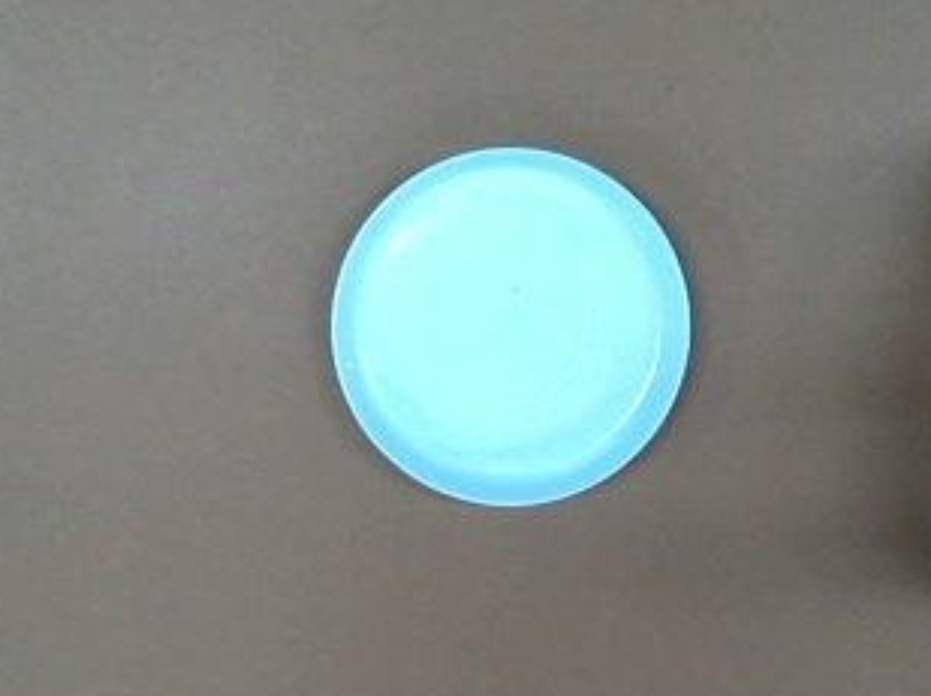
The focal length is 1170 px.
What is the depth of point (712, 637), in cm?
64.8
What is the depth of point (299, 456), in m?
0.63
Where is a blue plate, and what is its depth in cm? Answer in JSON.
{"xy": [507, 311], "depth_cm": 61.5}
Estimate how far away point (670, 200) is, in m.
0.61
